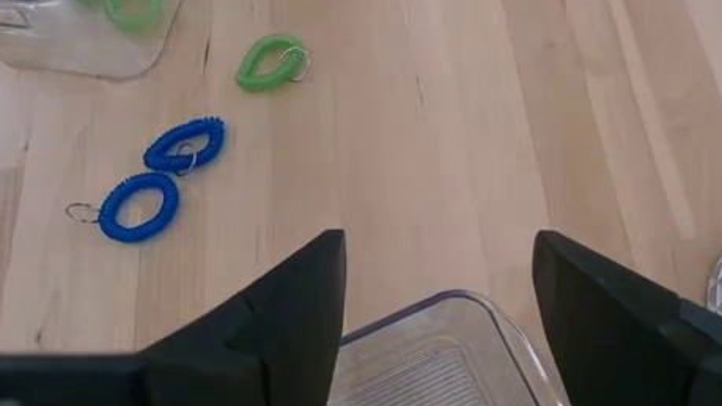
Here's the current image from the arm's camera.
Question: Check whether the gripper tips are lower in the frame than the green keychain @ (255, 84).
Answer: Yes.

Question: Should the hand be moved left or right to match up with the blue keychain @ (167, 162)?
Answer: The answer is left.

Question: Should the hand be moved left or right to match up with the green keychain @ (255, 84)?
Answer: The answer is left.

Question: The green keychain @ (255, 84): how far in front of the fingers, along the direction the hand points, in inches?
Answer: About 12in along the axis.

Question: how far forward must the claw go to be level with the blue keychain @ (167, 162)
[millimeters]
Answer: About 251mm, forward only.

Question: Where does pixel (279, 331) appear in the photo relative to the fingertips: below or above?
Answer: In the photo, pixel (279, 331) is below the fingertips.

